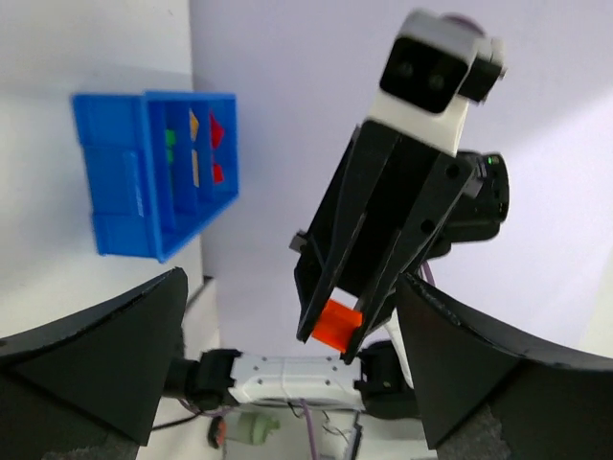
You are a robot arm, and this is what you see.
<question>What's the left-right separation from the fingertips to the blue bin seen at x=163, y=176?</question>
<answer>That's 7.7 in to the left.</answer>
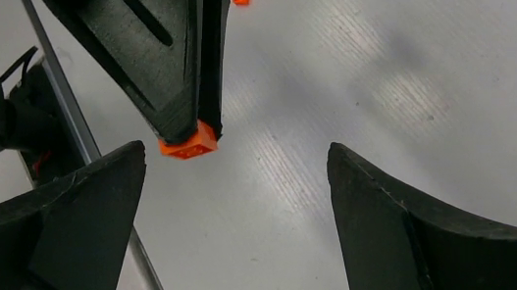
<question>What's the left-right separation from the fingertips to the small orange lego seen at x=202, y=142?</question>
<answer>That's 0.5 in to the left.</answer>
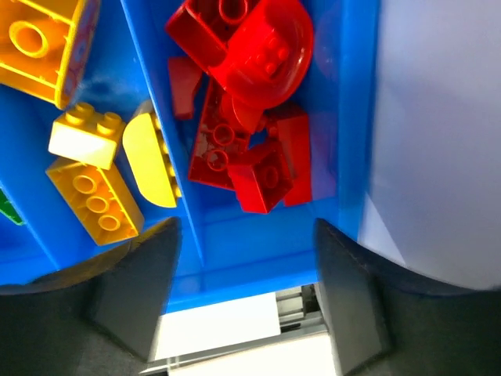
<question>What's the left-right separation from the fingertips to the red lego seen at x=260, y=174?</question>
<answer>That's 0.3 in to the right.</answer>
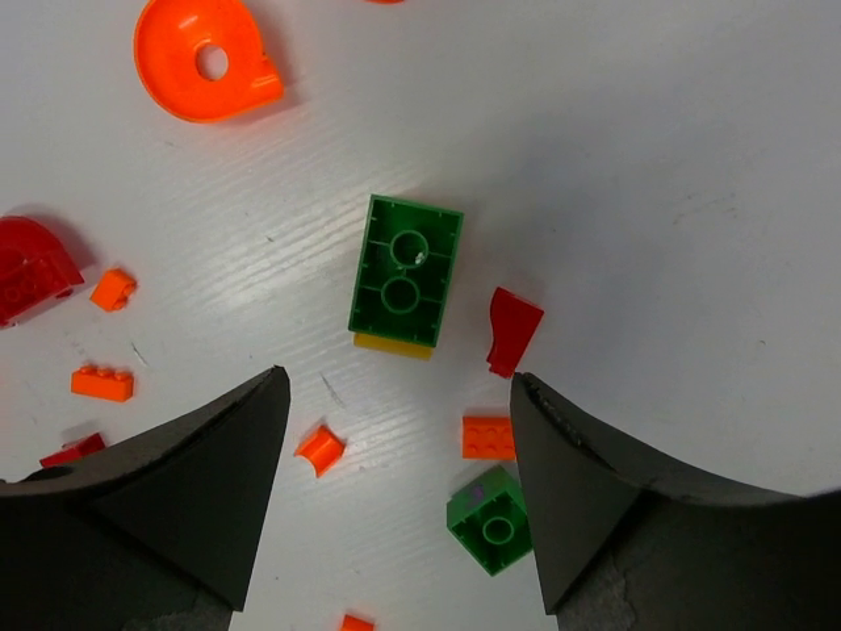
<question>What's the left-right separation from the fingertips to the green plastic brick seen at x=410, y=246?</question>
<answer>That's 0.1 in to the right.</answer>
